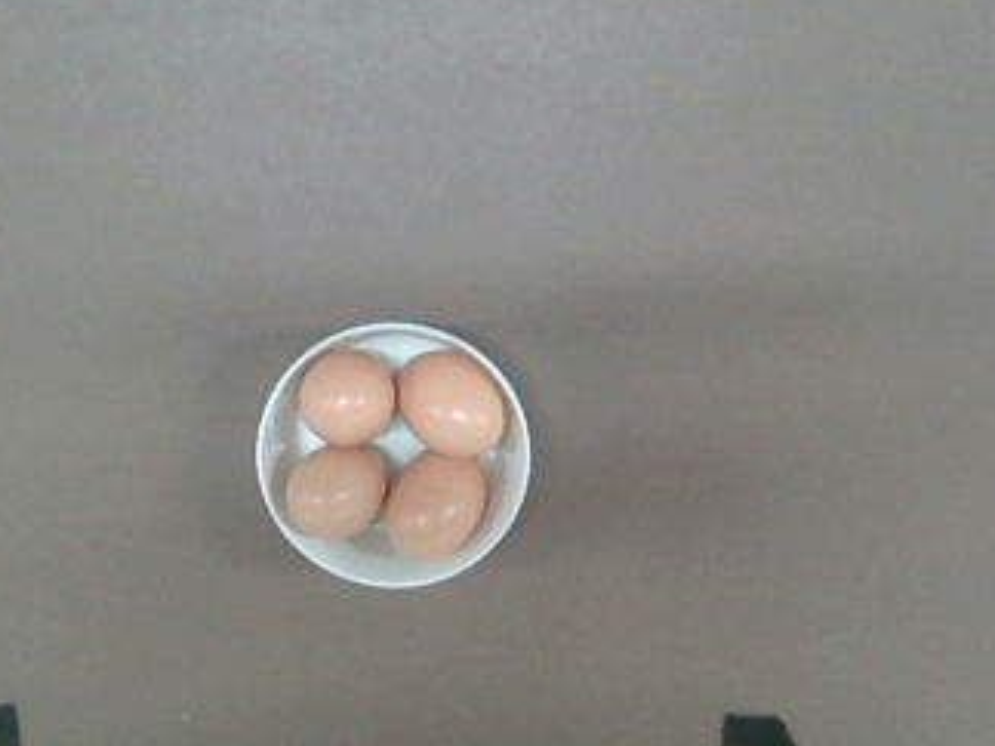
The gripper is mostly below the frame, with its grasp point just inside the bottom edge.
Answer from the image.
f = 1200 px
> how far ahead of the gripper tips is the bowl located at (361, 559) along its axis
Use m. Roughly is fine.
0.36
> Work out how far left or right the bowl is from the claw. Use m. Roughly is fine.
0.03 to the left
> how far forward along the tool axis is the tan egg located at (435, 507) relative to the finger tips
Use m. Roughly is fine.
0.35
> Does the ray from the fingers go within 0.047 meters of the tan egg located at (435, 507)? (Y/N)
N
